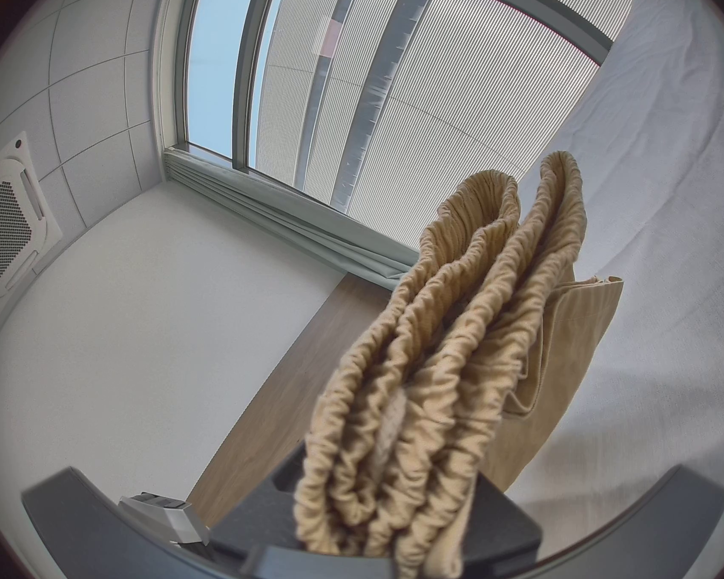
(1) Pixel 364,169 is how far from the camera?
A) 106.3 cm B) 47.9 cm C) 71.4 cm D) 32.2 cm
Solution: A
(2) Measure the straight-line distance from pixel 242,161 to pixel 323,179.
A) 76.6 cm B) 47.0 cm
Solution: A
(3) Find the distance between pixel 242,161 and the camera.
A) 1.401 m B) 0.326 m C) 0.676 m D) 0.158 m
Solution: A
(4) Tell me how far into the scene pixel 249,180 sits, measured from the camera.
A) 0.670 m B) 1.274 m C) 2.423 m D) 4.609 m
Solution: B
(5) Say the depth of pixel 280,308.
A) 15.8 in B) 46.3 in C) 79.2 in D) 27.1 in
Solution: B
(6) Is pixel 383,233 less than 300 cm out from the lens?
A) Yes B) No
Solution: A
